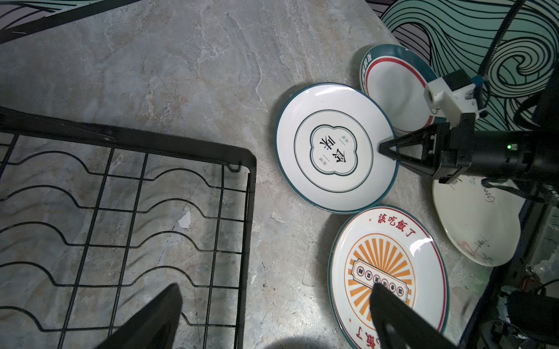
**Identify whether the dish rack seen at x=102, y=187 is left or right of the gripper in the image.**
left

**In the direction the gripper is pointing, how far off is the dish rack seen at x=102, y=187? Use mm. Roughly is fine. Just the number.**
127

